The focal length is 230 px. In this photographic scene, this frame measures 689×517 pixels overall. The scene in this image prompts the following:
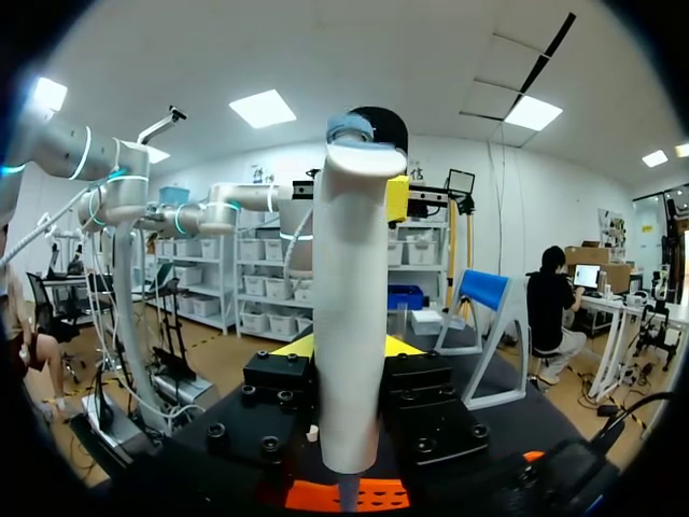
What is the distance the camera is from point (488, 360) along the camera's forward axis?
325 millimetres

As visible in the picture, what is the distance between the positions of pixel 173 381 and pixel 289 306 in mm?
1890

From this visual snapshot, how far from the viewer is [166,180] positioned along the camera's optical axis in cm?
345.8

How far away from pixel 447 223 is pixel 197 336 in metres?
3.133

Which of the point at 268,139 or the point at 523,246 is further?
the point at 268,139

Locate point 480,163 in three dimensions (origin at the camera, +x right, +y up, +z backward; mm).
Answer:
(1743, 1172, -2484)

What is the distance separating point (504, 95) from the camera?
145.4cm

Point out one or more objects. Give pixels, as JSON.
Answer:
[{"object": "orange bin", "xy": [376, 497]}]

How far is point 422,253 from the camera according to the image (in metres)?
2.088

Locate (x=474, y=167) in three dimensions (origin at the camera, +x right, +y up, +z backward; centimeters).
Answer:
(163.4, 109.8, -250.1)

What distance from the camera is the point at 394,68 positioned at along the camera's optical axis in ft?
4.766

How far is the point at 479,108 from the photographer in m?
1.796

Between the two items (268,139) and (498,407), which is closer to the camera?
(498,407)

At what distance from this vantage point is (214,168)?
3180 mm

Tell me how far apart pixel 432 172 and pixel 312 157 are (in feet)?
5.193

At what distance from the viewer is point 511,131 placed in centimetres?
207.5

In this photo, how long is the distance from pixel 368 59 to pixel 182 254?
129.68 inches

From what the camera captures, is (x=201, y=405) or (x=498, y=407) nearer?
(x=498, y=407)
